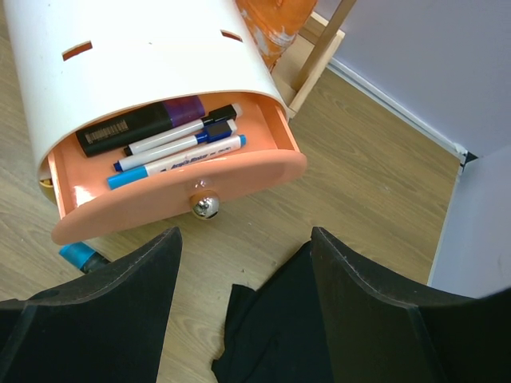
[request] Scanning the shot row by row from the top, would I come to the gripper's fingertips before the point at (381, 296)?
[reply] Yes.
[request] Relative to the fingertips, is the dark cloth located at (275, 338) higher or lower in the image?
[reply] Lower.
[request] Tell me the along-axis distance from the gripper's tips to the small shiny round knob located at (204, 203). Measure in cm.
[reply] ~6.1 centimeters.
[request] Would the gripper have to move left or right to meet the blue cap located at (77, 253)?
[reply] Left.
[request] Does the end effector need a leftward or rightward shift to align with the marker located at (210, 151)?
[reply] Left.
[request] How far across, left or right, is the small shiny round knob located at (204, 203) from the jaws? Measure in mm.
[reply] Left: 32 millimeters.
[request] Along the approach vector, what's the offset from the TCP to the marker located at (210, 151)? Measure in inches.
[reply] ~4.8 inches.
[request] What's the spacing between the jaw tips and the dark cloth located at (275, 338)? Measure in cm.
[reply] ~30.1 centimeters.
